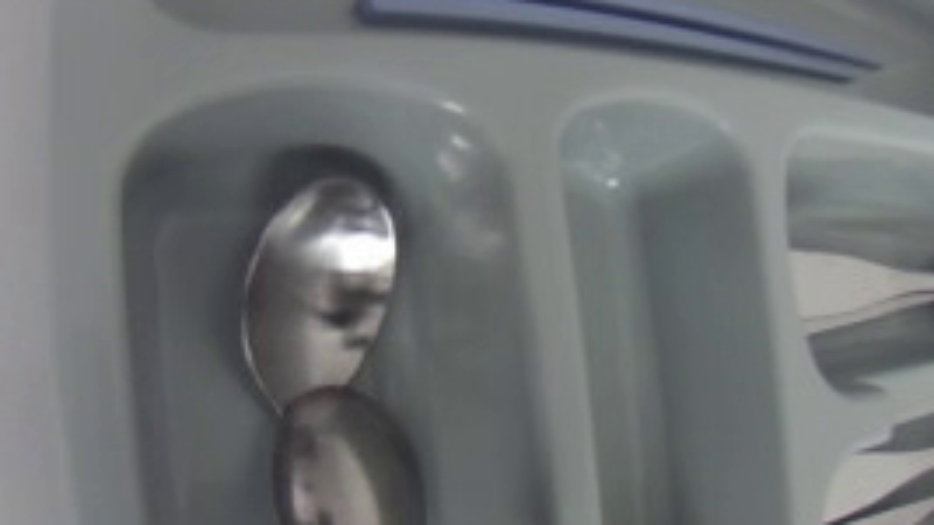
More than 0.01 metres wide: is that true of the metal spoon at 323,267? Write 1 for yes and 0 for no.
1
Guess the length of the metal spoon at 323,267.
0.036 metres.
Range to the metal spoon at 323,267?
0.131 metres.
